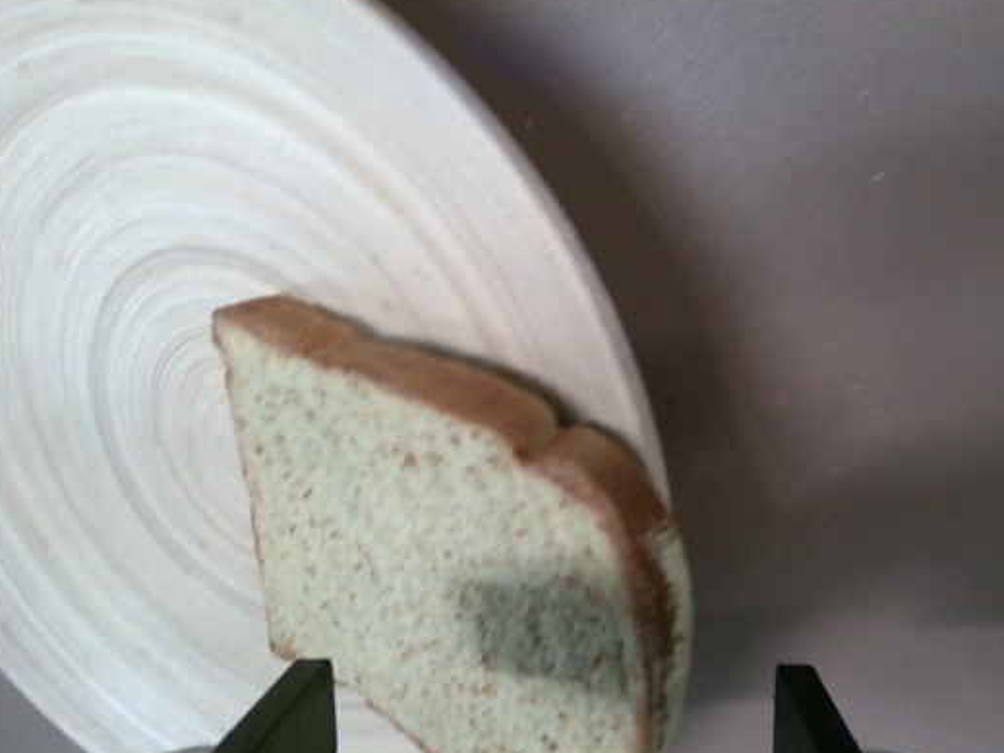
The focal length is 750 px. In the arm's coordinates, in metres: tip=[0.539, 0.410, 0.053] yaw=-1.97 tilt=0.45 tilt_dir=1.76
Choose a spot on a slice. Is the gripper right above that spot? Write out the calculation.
Slice: pixel (432, 581)
Spot straight below the gripper: (563, 676)
Gap right in the image ≈ -0.038 m
Gap up in the image ≈ 0.010 m
Image right, in the arm's axes = (cos(yaw), sin(yaw)) = (cos(-1.97), sin(-1.97)) = (-0.389, -0.921)
Image up, in the arm's axes = (-sin(yaw), cos(yaw)) = (0.921, -0.389)
Move = gap right × image right + gap up × image up = -0.038 × (-0.389, -0.921) + 0.010 × (0.921, -0.389) = (0.024, 0.031) m
New position = tip + move = (0.539, 0.410) + (0.024, 0.031) = (0.563, 0.441) m
Distance to move = √(0.024² + 0.031²) = 0.039 m
Lined up (within 0.02 m)? 0.039 ≥ 0.02, so no
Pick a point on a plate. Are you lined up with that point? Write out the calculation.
Plate: pixel (144, 231)
Spot straight below the gripper: (563, 676)
Gap right in the image ≈ -0.147 m
Gap up in the image ≈ 0.087 m
Image right, in the arm's axes = (cos(yaw), sin(yaw)) = (cos(-1.97), sin(-1.97)) = (-0.389, -0.921)
Image up, in the arm's axes = (-sin(yaw), cos(yaw)) = (0.921, -0.389)
Move = gap right × image right + gap up × image up = -0.147 × (-0.389, -0.921) + 0.087 × (0.921, -0.389) = (0.137, 0.102) m
New position = tip + move = (0.539, 0.410) + (0.137, 0.102) = (0.676, 0.512) m
Distance to move = √(0.137² + 0.102²) = 0.171 m
Lined up (within 0.02 m)? 0.171 ≥ 0.02, so no
